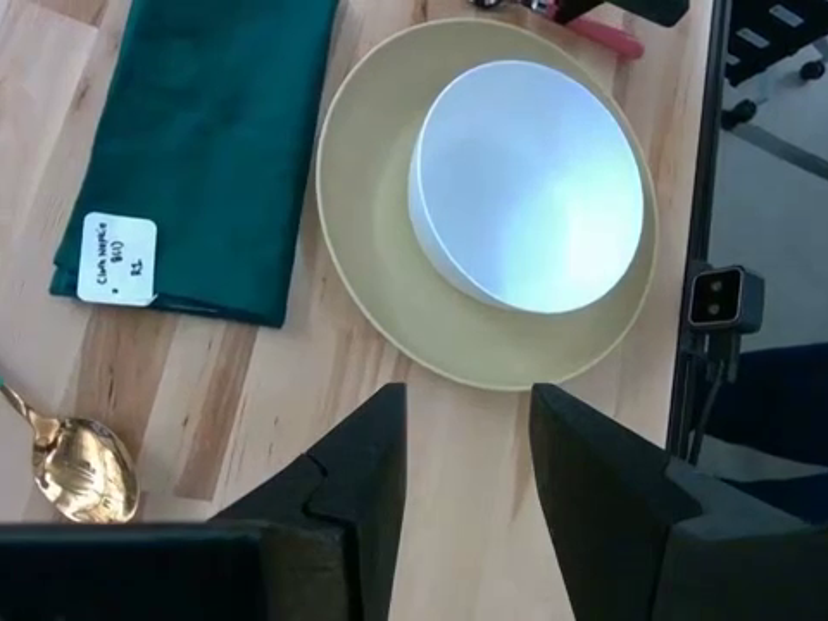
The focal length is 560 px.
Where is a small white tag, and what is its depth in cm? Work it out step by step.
Location: (112, 259)
Edges: (114, 305), (121, 217)
Size in pixels = √((121 − 114)² + (305 − 217)²) = 88 px
Physical size ≈ 5.0 cm
Depth = focal length × physical size / size in pixels = 560 × 5.0 / 88 = 31.8 cm
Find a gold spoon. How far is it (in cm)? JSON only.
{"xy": [78, 466], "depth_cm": 27.9}
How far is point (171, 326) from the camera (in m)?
0.317
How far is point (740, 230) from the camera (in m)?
1.716
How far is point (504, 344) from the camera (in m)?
0.378
